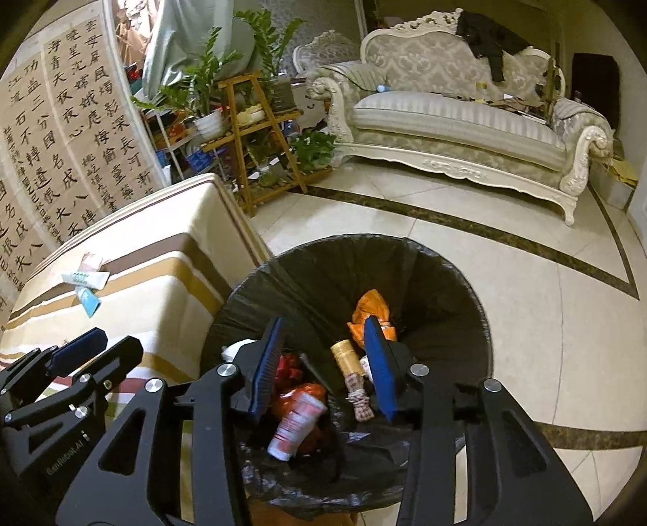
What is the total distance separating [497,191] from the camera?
1189 millimetres

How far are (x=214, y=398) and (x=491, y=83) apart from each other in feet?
6.515

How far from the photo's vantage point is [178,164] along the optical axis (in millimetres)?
1159

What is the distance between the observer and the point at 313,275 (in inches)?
11.89

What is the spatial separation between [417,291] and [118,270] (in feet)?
1.138

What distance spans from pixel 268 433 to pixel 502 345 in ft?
2.571

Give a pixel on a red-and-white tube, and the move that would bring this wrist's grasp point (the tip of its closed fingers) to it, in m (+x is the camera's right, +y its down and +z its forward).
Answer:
[297, 423], offset (-0.024, 0.098, 0.046)

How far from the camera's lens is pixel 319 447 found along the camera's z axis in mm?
185

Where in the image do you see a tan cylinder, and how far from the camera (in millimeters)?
[347, 356], 262 millimeters

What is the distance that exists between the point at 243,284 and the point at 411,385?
0.231 m

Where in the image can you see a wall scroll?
[61,142]

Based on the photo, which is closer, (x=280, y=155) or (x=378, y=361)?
(x=378, y=361)

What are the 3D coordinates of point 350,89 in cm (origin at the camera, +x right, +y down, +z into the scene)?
(15.1, -101.4, 121.0)

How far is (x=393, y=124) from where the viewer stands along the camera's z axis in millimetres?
1181

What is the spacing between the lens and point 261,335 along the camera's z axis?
0.256 metres

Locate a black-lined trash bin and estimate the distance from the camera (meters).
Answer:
(453, 291), 0.221 meters

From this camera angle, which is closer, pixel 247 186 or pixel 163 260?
pixel 163 260

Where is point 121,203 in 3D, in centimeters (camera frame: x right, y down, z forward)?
(-90.3, -25.7, 81.2)

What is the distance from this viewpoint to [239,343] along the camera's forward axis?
0.219 m

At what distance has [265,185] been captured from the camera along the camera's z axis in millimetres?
1421

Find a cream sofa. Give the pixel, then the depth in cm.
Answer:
(465, 121), 95.4 cm

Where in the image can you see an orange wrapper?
(370, 310)
